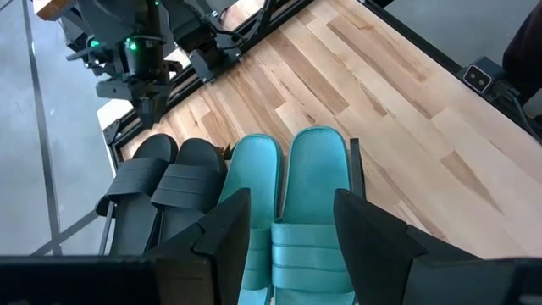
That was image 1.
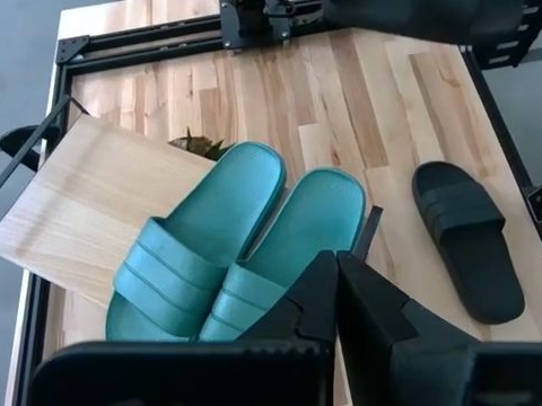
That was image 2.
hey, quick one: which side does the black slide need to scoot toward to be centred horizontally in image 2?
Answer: left
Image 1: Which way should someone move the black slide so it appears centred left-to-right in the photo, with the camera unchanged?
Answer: right
